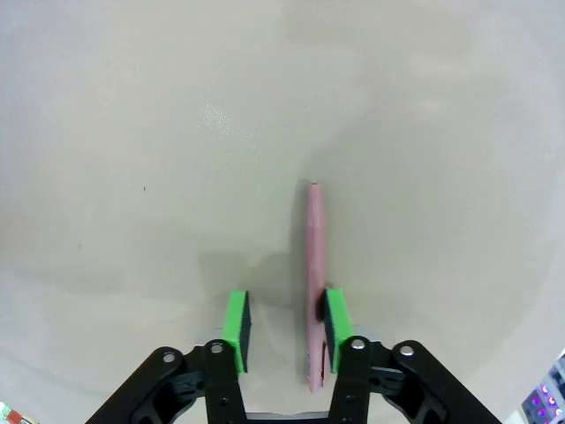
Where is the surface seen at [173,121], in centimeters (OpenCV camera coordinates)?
(-4.6, -4.3, 12.7)

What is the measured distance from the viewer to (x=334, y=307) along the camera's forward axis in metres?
0.13

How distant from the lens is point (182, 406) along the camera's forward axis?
0.321ft

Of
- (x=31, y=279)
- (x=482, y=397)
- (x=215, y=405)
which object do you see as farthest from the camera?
(x=482, y=397)

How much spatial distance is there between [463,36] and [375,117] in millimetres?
56

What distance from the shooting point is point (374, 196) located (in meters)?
0.14

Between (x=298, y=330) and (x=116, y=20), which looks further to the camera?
(x=298, y=330)

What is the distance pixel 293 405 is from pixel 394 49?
0.23 m

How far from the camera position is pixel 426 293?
0.528 feet

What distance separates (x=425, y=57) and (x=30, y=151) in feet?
0.65

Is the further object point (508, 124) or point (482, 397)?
point (482, 397)

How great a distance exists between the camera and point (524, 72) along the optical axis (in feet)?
0.35

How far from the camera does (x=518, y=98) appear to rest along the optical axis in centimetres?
11.2

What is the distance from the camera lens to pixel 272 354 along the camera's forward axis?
0.18m

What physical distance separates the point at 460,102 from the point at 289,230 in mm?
97

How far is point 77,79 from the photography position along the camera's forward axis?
0.12 m

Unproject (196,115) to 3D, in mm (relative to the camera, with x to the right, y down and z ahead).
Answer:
(-35, -44, 125)
